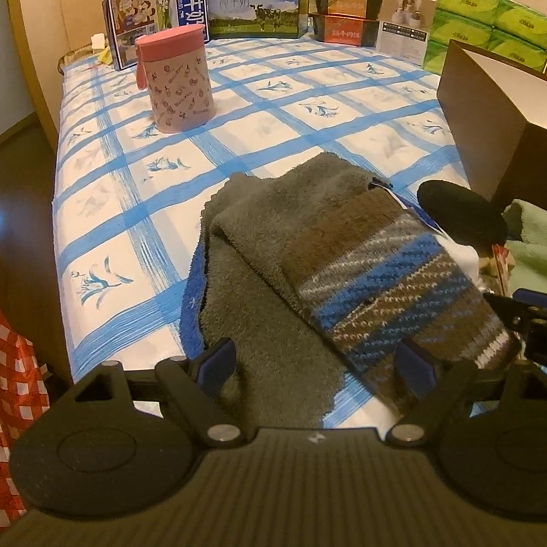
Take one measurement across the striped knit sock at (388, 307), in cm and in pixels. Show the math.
Actual size ≈ 8.9 cm
Endpoints: (337, 348), (452, 259)
Apparent size = sqrt((452 - 337)^2 + (348 - 259)^2) = 145 px
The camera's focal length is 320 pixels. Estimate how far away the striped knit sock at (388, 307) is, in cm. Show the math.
Depth = focal length * actual size / apparent size = 320 * 8.9 / 145 = 19.6 cm
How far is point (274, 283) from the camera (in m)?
0.207
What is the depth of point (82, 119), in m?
0.413
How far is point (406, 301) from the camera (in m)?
0.175
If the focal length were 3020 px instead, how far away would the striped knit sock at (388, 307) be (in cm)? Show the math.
Depth = focal length * actual size / apparent size = 3020 * 8.9 / 145 = 185.4 cm
